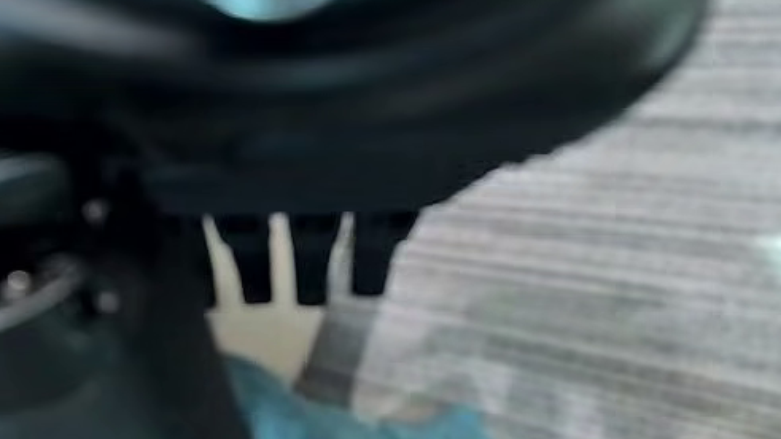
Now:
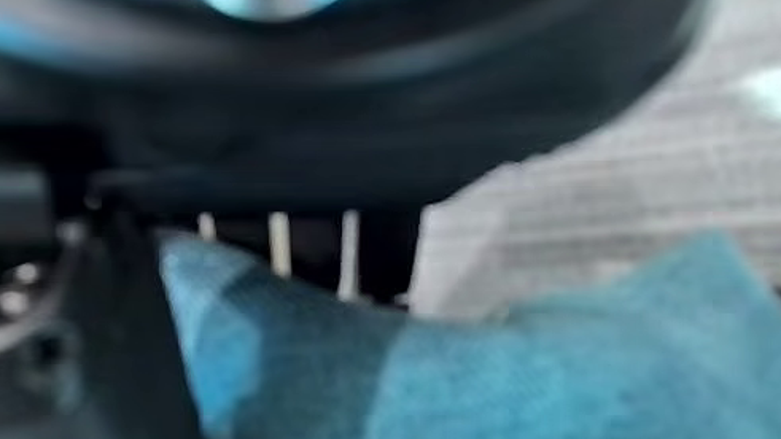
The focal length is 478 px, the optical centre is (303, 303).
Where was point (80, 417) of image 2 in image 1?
on the gripper
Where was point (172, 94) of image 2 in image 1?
on the gripper
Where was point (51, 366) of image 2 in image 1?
on the gripper
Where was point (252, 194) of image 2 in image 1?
on the gripper
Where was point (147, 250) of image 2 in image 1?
moved
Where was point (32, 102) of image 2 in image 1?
on the gripper
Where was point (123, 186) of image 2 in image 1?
on the gripper
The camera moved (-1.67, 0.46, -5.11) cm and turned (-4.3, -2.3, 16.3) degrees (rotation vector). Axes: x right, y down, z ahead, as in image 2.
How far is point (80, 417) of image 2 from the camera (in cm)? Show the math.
Match in image 1: it moves with the camera, so can't triangulate
Depth by eye ≈ 6.9 cm
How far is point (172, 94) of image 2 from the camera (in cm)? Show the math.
Match in image 1: it moves with the camera, so can't triangulate
Depth by eye ≈ 5.2 cm
